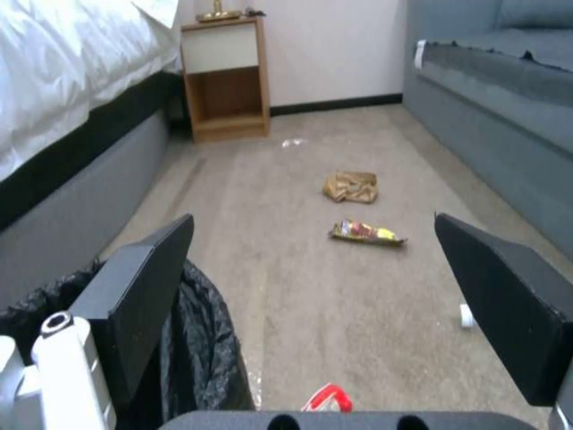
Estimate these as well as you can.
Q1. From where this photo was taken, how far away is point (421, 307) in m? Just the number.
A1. 0.62

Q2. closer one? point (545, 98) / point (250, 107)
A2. point (545, 98)

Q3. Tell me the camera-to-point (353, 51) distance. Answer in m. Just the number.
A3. 1.75

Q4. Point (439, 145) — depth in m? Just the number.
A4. 1.29

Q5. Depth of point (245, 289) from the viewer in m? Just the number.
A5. 0.72

